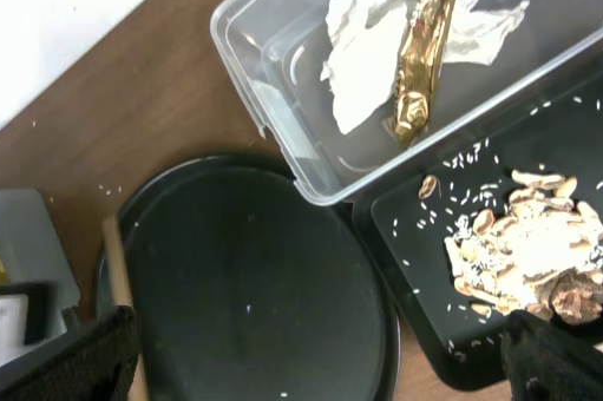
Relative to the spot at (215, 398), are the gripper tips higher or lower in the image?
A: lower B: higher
B

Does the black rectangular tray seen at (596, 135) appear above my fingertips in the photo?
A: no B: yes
B

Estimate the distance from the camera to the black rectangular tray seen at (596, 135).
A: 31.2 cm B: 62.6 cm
A

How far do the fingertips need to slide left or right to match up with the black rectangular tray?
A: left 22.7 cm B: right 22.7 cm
B

